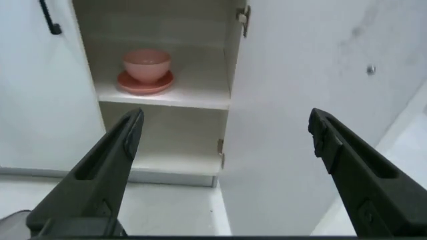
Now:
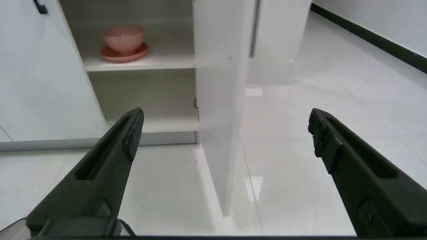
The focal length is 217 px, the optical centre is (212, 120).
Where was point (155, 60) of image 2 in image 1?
[181, 95]
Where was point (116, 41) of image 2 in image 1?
[137, 68]
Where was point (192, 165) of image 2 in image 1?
[207, 218]
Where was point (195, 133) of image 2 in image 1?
[213, 178]
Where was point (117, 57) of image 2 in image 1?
[136, 87]
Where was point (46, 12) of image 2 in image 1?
[59, 32]
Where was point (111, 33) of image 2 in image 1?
[132, 59]
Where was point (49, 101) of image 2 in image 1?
[49, 129]
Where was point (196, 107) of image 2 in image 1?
[221, 152]
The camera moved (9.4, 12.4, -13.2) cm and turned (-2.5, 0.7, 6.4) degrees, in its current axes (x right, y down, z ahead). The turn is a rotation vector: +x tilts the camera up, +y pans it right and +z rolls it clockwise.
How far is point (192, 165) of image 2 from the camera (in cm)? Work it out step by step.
Match in image 1: (207, 218)
Lens distortion: small
With the camera's turn undone = (207, 218) rotated by (2.5, -0.7, -6.4) degrees = (215, 207)
Disparity in y = 207 − 165 = 42 px
Pixels from centre = 207 − 120 = 87 px
Depth = (focal length × move down − pixels from centre × move ahead) ÷ disparity = (217 × 12.4 − 87 × (-13.2)) ÷ 42 = (2690.8 − (-1148.4)) ÷ 42 = 3839.2 ÷ 42 = 91.4 cm
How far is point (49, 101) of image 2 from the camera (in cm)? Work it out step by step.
Match in image 1: (49, 129)
Lens distortion: small
With the camera's turn undone = (49, 129) rotated by (2.5, -0.7, -6.4) degrees = (47, 138)
Disparity in y = 138 − 101 = 37 px
Pixels from centre = 138 − 120 = 18 px
Depth = (focal length × move down − pixels from centre × move ahead) ÷ disparity = (217 × 12.4 − 18 × (-13.2)) ÷ 37 = (2690.8 − (-237.6)) ÷ 37 = 2928.4 ÷ 37 = 79.1 cm
